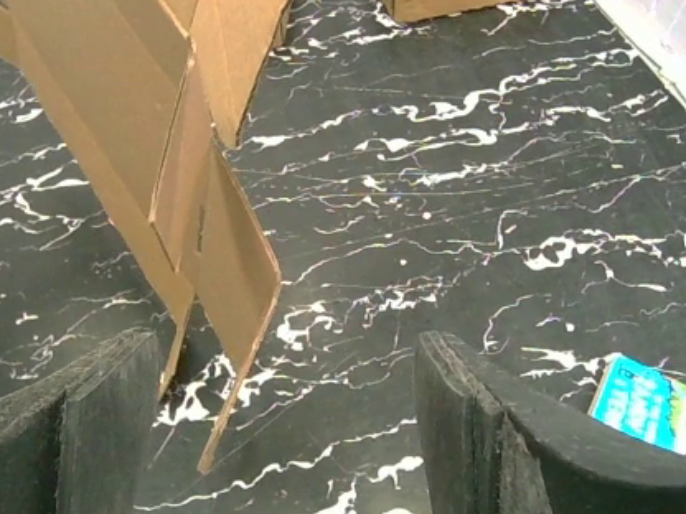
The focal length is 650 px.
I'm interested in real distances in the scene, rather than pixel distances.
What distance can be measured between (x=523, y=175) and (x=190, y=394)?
0.314 metres

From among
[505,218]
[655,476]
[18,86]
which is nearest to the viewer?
[655,476]

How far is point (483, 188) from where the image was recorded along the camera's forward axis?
529 millimetres

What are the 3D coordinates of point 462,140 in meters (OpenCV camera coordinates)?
(0.102, -0.099, 0.560)

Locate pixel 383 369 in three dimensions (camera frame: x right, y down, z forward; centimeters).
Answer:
(2.7, 7.6, 43.8)

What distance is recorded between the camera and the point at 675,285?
18.62 inches

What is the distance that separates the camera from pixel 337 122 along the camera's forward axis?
57.6 cm

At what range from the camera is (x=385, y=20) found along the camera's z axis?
65.9 centimetres

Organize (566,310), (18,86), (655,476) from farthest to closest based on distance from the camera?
(18,86), (566,310), (655,476)

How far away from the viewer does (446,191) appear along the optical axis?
52.8cm

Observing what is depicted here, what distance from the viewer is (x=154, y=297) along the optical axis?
1.559 feet

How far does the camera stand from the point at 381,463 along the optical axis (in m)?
0.401

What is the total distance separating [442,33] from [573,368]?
0.363 metres

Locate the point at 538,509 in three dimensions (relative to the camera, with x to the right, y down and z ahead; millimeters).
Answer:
(24, 31, 79)

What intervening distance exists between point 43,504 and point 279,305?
1.236 ft

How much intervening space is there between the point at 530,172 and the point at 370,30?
230 mm

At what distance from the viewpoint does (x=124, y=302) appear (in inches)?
18.66

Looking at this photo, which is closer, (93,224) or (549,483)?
(549,483)

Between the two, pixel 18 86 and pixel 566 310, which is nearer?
pixel 566 310

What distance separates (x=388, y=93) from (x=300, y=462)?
34.6 centimetres

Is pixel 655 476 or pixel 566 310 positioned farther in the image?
pixel 566 310

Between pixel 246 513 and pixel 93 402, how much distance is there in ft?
1.005

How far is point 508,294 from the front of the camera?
471 mm
